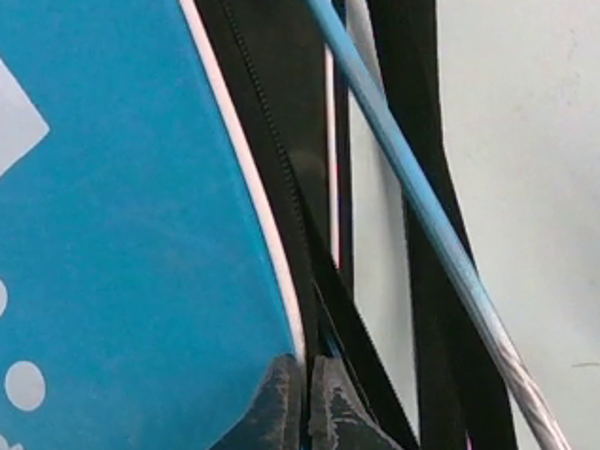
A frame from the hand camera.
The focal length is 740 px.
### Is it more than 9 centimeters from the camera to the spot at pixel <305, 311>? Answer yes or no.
yes

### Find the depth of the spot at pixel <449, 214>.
31.6 centimeters, roughly.

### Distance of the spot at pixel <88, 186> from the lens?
Approximately 15.8 centimeters.

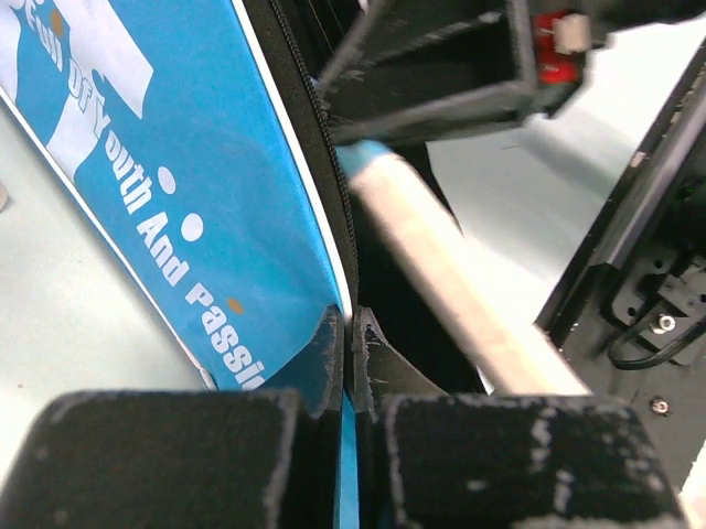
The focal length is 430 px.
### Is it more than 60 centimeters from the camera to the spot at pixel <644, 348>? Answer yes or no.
no

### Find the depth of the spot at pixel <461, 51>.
13.2 centimeters, roughly.

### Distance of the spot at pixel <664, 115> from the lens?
Approximately 32.8 centimeters.

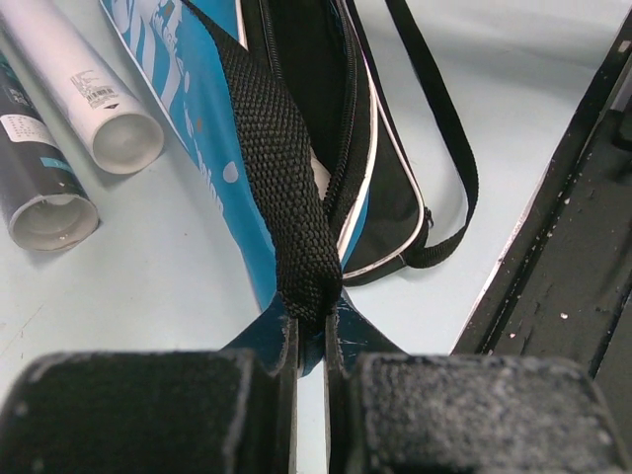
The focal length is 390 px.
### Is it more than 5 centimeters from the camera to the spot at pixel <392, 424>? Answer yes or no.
no

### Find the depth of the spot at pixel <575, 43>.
35.9 centimeters, roughly.

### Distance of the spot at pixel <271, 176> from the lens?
Approximately 10.2 centimeters.

